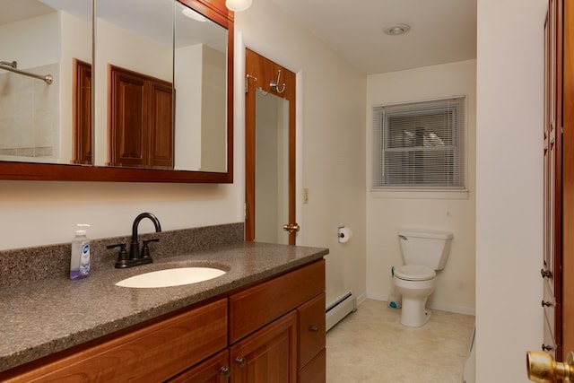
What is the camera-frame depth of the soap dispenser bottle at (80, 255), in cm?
122.8
